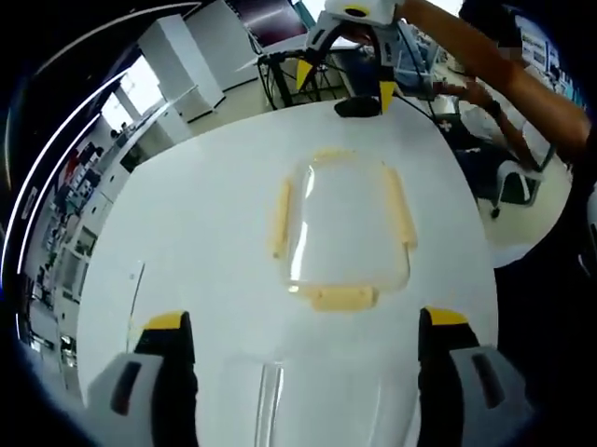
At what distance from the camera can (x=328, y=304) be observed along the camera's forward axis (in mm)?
185

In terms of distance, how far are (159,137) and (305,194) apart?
2858 mm

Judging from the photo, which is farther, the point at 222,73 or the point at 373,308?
the point at 222,73

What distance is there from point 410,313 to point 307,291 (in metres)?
0.11

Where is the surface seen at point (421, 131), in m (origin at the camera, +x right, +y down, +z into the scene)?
(0.216, -0.166, 0.287)

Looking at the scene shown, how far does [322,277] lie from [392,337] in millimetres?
98

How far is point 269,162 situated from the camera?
0.34m

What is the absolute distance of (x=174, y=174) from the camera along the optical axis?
451 mm

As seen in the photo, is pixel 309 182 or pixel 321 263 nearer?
pixel 321 263

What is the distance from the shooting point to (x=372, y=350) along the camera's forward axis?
0.15 m

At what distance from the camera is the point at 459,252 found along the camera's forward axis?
170mm

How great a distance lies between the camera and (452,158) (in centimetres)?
23.8

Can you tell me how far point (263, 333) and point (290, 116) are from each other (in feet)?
1.44

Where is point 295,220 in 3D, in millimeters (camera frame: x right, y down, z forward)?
(-11, -3, 254)

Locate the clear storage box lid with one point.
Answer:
[342,228]

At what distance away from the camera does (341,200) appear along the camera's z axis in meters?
0.25

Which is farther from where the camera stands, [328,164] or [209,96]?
[209,96]

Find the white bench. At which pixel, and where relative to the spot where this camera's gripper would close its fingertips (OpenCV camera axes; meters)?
[204,214], offset (-0.170, -0.064, 0.191)

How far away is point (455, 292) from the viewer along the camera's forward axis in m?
0.15
